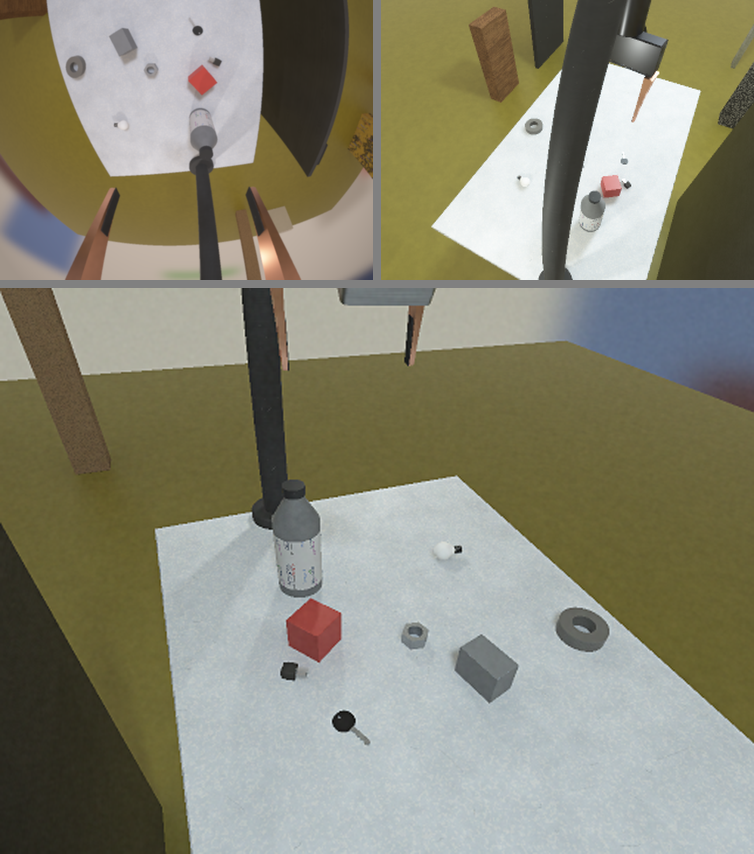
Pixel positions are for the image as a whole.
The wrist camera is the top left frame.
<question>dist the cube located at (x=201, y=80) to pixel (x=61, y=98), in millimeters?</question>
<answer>About 1739 mm apart.</answer>
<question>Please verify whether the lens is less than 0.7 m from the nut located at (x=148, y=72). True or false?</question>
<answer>true</answer>
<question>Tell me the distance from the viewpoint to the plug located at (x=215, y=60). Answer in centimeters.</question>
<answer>The depth is 35.8 cm.</answer>
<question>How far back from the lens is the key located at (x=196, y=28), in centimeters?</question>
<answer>Maybe 31.9 cm.</answer>
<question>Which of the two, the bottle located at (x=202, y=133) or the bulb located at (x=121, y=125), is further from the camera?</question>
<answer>My answer is the bulb.</answer>
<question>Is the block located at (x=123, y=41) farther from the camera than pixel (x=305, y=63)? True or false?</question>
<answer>false</answer>
